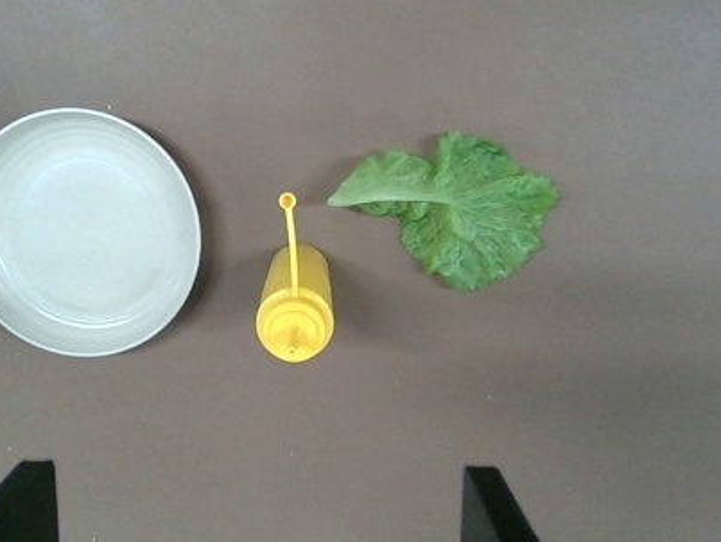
Input: Gripper shoves the lettuce leaf sideways, camera view: which way does it go, right or left?
Output: right
Input: Seen from the wrist camera, if the lettuce leaf were carried over to a box held by the gripper, which way would the lettuce leaf move, left or right?
Output: left
